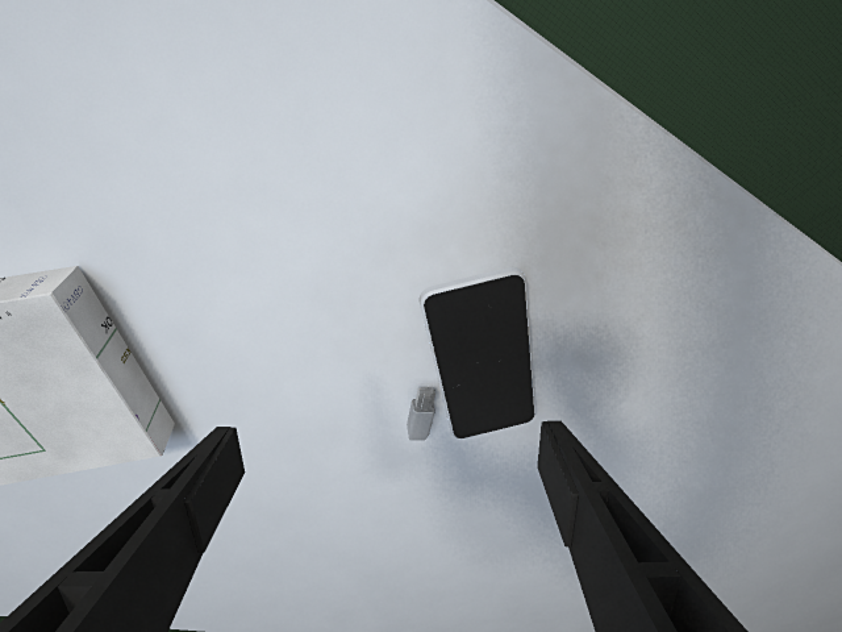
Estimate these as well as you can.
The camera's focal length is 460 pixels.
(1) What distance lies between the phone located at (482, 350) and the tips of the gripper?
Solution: 19.1 cm
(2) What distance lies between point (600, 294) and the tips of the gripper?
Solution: 22.9 cm
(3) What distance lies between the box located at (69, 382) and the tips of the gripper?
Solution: 22.5 cm
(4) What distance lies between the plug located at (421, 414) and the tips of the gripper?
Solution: 20.5 cm
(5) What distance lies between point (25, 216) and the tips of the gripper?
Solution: 23.2 cm
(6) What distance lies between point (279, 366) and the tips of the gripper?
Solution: 19.7 cm
